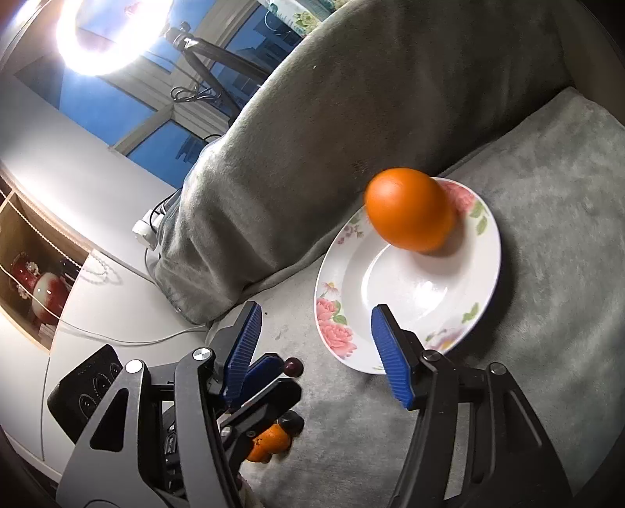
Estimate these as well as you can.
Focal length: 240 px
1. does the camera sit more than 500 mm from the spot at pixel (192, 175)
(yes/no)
no
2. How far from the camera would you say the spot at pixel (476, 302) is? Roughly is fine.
12 cm
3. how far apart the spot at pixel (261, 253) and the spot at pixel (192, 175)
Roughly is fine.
16 cm
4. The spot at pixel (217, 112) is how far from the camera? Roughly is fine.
89 cm
